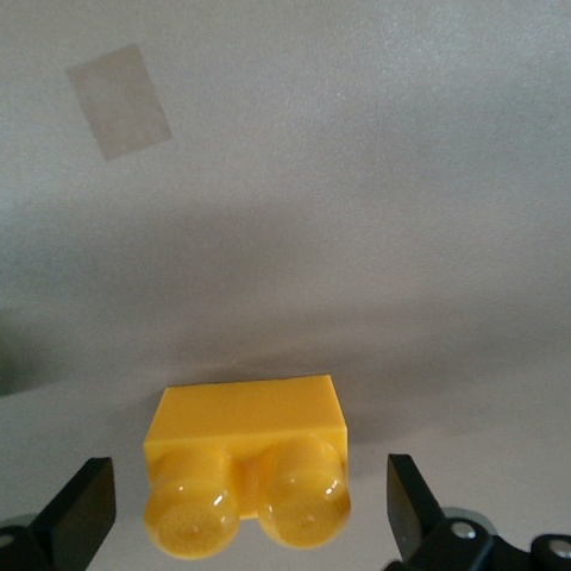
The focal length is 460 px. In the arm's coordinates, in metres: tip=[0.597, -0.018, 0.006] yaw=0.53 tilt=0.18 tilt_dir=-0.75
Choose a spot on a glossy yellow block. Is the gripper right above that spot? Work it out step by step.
Glossy yellow block: at (256, 449)
Going straight down, the gripper lands at: (253, 464)
Offset right in the picture ≈ 0.002 m
Offset up in the picture ≈ 0.019 m
Picture right, in the arm's axes = (cos(yaw), sin(yaw)) = (cos(0.53), sin(0.53)) = (0.863, 0.506)
Picture up, in the arm's axes = (-sin(yaw), cos(yaw)) = (-0.506, 0.863)
Move = offset right · picture right + offset up · picture up = 0.002 · (0.863, 0.506) + 0.019 · (-0.506, 0.863) = (-0.008, 0.017) m
Target = tip + move = (0.597, -0.018) + (-0.008, 0.017) = (0.589, -0.001) m
Distance to move = √((-0.008)² + 0.017²) = 0.019 m
Lined up (within 0.02 m)? 0.019 < 0.02, so yes
